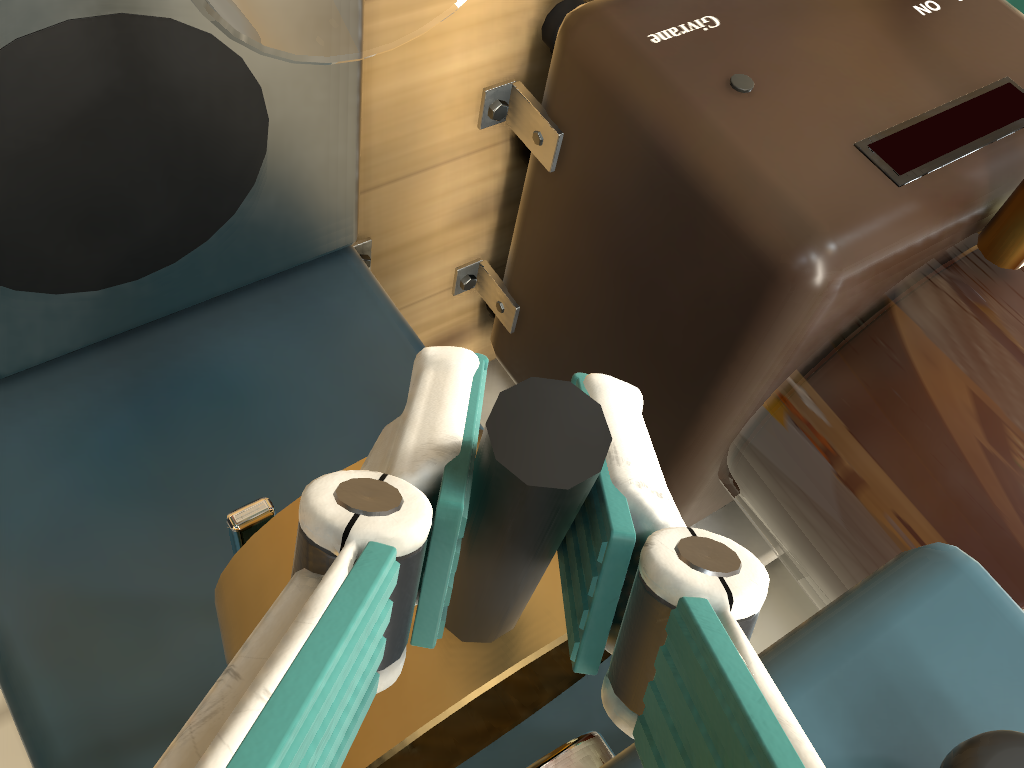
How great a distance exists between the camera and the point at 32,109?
1.075 feet

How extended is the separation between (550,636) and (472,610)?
0.025 m

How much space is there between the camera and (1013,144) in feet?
1.440

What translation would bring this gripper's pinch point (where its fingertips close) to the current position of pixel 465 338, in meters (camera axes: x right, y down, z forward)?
(-0.034, -0.045, 0.515)

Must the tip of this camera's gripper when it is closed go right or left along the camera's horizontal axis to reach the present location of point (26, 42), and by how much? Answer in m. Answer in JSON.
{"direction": "left", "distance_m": 0.154}

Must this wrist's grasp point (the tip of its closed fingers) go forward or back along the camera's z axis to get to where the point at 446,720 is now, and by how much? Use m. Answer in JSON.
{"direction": "forward", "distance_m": 0.119}

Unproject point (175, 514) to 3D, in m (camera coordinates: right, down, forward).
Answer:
(-0.138, 0.053, 0.400)

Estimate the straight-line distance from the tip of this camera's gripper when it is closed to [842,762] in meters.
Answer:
0.090

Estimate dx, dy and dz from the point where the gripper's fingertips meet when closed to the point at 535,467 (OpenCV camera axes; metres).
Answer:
(0.002, -0.002, -0.039)

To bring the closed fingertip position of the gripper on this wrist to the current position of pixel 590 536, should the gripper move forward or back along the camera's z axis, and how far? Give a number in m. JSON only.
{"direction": "back", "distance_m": 0.028}

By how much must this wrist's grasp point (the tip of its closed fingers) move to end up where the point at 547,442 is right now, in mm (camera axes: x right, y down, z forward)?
(4, -5, -36)

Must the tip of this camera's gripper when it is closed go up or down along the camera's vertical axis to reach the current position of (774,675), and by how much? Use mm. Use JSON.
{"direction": "down", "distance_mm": 47}

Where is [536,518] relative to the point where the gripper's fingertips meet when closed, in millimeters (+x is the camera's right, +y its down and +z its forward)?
(2, 6, -31)

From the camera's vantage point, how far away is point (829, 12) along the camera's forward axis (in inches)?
18.62

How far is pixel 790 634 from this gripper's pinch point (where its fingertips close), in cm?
8.5

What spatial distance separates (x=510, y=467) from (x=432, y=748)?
0.183 metres

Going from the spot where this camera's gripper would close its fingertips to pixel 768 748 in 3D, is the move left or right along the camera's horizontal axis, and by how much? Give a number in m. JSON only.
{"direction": "right", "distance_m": 0.024}

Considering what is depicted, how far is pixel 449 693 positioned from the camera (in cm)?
19.0

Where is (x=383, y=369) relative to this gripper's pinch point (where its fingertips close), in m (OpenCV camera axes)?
(-0.061, -0.020, 0.282)
